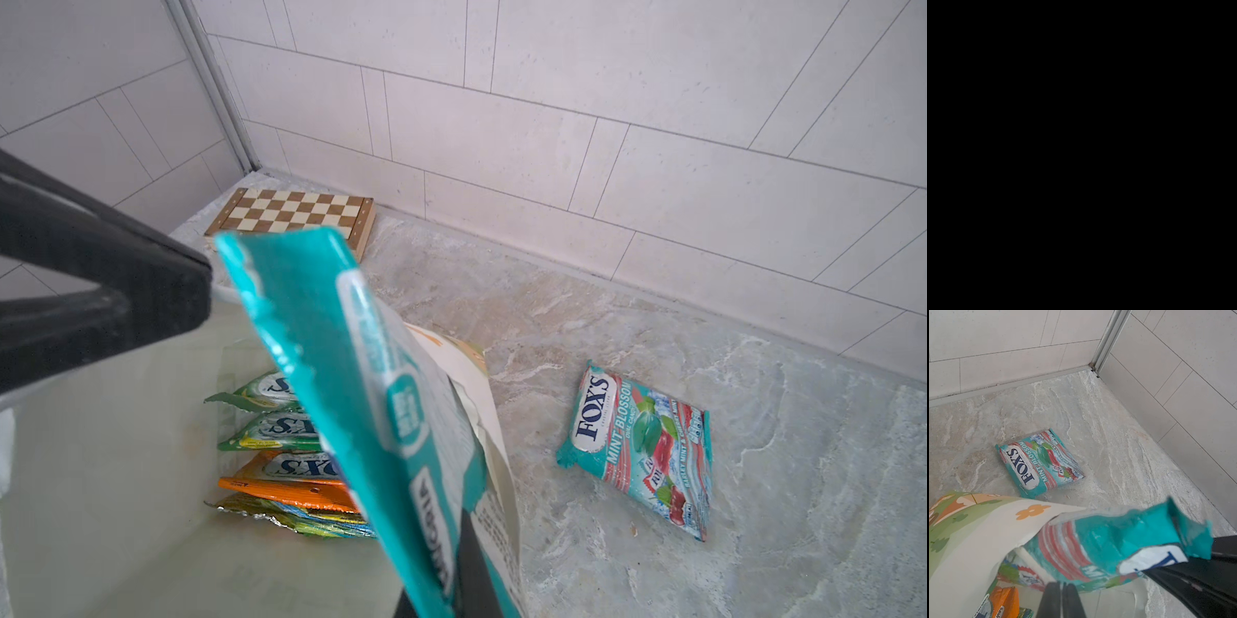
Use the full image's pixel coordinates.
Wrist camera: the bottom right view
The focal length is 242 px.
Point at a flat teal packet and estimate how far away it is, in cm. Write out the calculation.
Location: (1039, 465)
Opposite edges: (1030, 436), (1050, 489)
Apparent size = √((1050 − 1030)² + (489 − 436)²) = 57 px
Real size ≈ 11.8 cm
Distance = focal length × real size / apparent size = 242 × 11.8 / 57 = 50.1 cm
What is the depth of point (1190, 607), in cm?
14.8
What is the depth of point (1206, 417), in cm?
63.4
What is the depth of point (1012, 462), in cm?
46.6
